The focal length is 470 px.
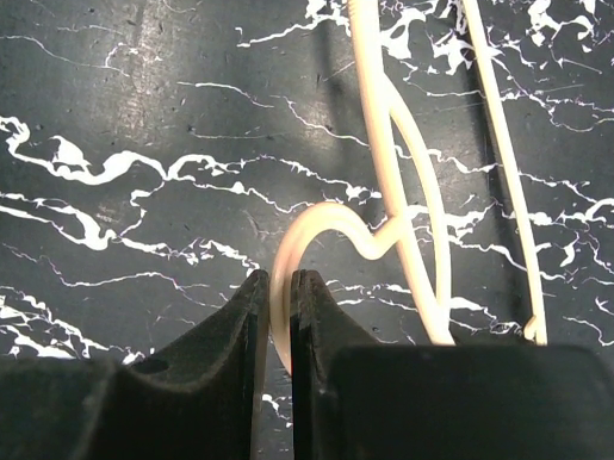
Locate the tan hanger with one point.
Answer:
[370,89]

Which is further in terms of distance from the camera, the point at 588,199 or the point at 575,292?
the point at 575,292

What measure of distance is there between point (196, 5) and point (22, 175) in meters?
0.139

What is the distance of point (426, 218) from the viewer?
29.4 centimetres

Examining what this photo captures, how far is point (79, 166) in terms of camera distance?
0.268 m

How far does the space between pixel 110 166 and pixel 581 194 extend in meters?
0.291

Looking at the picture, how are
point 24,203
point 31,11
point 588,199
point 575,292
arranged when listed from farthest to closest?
point 575,292, point 588,199, point 24,203, point 31,11

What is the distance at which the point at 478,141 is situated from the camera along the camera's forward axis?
282mm

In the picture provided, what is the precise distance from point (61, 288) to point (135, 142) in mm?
105

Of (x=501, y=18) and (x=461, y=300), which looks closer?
(x=501, y=18)

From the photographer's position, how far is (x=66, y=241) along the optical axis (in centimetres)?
28.1

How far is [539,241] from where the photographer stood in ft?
1.001

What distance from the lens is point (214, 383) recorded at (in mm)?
63

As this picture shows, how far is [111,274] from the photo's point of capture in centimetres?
29.0

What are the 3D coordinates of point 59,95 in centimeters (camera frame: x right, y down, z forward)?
(-13.6, -7.4, 25.6)

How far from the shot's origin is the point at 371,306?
0.310 metres

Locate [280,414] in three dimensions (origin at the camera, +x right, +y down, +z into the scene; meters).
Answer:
(-0.018, 0.130, 0.331)

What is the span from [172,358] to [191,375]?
1.2 centimetres
